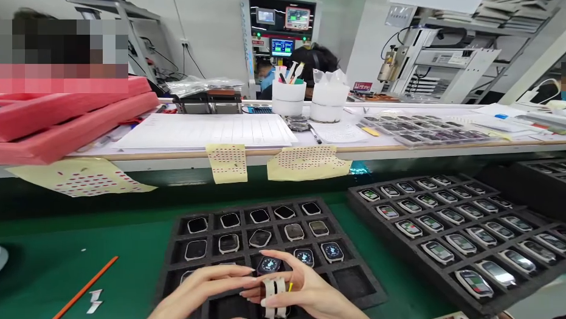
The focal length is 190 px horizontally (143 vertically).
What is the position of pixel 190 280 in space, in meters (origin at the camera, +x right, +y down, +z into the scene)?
(-0.090, 0.156, 0.176)

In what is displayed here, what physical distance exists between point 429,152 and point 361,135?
172 mm

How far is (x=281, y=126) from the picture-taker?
462 millimetres

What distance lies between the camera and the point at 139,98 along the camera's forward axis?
0.488 m

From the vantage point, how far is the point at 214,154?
0.357 meters

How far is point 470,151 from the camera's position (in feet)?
1.536

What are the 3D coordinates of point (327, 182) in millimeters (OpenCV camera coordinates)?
(317, 222, 1349)

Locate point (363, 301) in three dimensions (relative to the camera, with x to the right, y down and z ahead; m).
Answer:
(0.131, 0.303, 0.271)

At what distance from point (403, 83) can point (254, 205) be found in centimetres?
146.2

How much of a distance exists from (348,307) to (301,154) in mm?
319

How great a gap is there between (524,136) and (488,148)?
0.166 m

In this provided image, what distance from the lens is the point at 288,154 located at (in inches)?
15.16

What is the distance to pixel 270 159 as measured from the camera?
0.388 meters

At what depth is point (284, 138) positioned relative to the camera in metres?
0.407

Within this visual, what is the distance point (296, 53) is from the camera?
0.929 m

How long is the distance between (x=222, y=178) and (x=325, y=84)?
375 millimetres

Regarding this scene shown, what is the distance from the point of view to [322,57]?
901 mm

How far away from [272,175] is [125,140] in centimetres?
27.3
